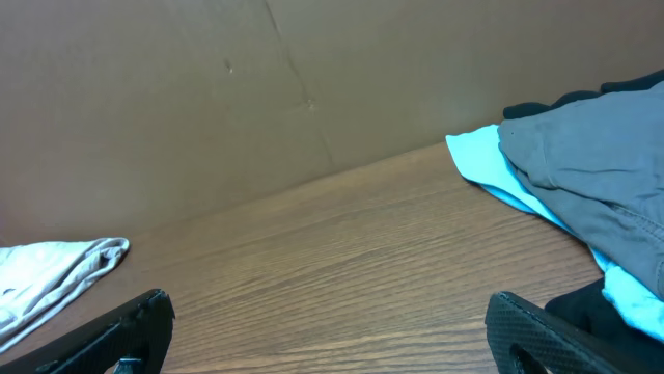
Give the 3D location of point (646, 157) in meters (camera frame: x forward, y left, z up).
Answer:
(0.293, -0.279, 0.025)

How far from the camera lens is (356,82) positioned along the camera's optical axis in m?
0.570

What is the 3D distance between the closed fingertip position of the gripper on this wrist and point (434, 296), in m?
0.254

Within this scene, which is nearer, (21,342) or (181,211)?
(21,342)

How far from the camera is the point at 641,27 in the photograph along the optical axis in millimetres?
507

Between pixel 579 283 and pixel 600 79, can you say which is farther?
pixel 600 79

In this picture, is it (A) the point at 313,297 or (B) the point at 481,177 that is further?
(B) the point at 481,177

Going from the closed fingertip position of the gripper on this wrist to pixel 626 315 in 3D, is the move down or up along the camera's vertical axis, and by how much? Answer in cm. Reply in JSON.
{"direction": "down", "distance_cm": 5.3}

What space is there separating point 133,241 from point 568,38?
35.46 inches

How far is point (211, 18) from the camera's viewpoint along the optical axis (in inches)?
20.93

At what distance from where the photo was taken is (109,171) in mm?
680

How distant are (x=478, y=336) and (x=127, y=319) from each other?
0.270 metres

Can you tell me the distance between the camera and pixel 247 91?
0.587 m

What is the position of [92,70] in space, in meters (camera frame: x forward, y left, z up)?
(0.579, 0.410, 0.201)

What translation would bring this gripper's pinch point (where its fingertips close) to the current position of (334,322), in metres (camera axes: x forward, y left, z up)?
(0.240, -0.006, -0.101)

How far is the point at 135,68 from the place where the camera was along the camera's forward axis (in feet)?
1.882

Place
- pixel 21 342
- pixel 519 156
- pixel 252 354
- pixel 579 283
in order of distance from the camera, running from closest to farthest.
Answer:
pixel 579 283 → pixel 252 354 → pixel 519 156 → pixel 21 342

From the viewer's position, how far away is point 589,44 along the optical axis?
52.2cm

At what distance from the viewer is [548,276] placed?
291 millimetres

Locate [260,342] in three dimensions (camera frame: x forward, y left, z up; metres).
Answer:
(0.346, 0.070, -0.162)

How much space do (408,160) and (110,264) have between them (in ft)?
1.932

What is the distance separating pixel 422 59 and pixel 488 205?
272mm

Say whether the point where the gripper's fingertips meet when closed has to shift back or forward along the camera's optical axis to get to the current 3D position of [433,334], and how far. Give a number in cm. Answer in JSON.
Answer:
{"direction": "forward", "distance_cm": 19.0}

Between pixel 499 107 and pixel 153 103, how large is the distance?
2.008 ft

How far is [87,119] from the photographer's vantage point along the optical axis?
2.049 feet

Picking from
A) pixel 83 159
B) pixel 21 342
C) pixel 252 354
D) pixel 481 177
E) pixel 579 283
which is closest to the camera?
pixel 579 283

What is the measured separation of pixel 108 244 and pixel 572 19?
92.3 centimetres
